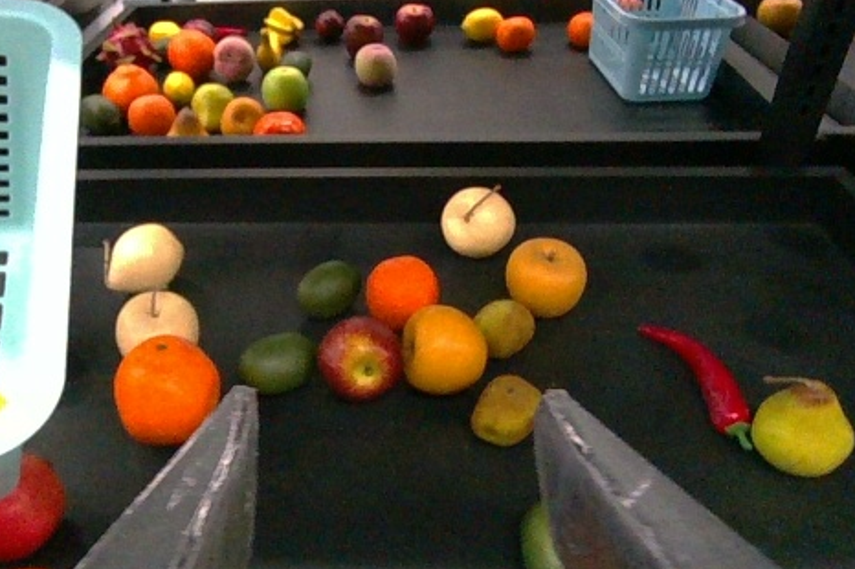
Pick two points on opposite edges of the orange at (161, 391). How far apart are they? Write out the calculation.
Actual size ≈ 9.5 cm
Opposite edges: (125, 428), (201, 351)
Size in the image = √((201 − 125)² + (428 − 351)²) = 108 px
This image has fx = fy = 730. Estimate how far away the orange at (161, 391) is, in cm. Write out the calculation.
Distance = focal length × actual size ÷ size in the image = 730 × 9.5 ÷ 108 = 64.2 cm
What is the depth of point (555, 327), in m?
0.82
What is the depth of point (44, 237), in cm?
34.8
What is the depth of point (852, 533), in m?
0.58
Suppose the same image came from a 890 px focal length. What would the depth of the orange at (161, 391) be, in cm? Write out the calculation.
Distance = focal length × actual size ÷ size in the image = 890 × 9.5 ÷ 108 = 78.3 cm
